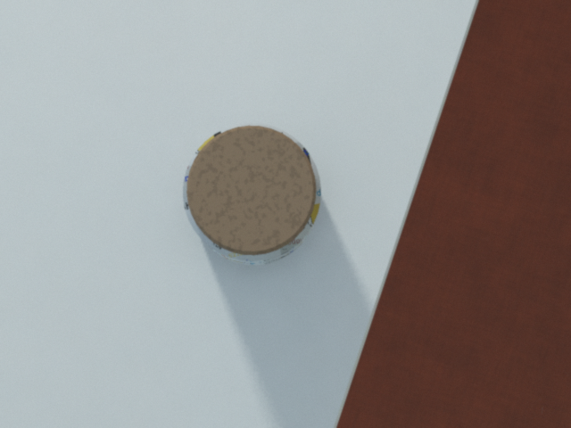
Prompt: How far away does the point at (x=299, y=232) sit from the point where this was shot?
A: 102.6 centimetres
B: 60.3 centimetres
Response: A

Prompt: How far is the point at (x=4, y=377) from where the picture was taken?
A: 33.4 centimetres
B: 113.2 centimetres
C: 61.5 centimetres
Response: B

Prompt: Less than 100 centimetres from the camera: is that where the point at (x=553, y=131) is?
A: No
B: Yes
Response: A

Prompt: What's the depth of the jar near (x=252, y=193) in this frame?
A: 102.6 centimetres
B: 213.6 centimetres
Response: A

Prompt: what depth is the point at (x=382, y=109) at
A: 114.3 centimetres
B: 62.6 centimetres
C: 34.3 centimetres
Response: A

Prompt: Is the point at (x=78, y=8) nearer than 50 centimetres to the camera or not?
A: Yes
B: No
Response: B

